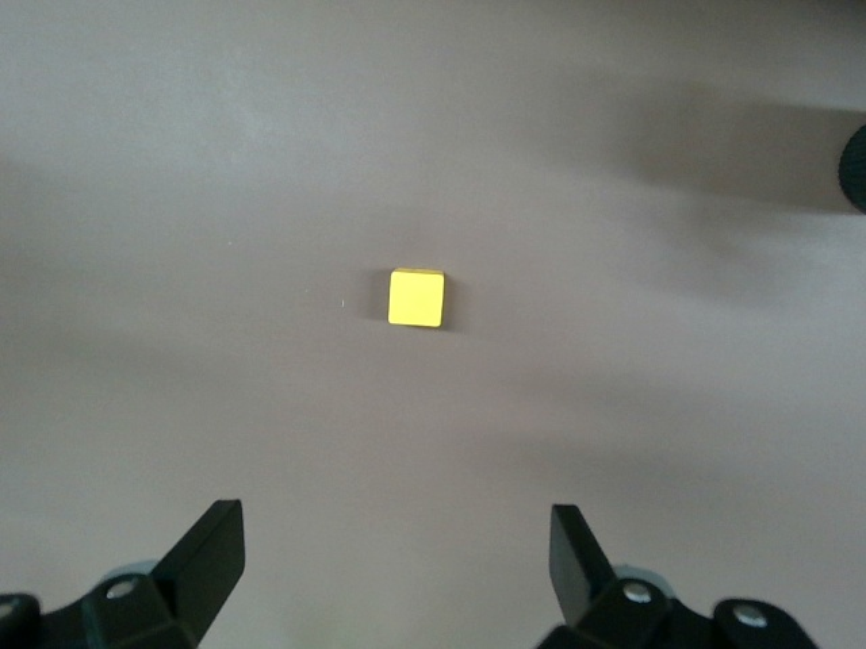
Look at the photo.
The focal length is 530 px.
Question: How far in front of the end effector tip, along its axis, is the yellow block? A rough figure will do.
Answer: 0.33 m

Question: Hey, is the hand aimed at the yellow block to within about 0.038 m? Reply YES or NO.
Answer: NO

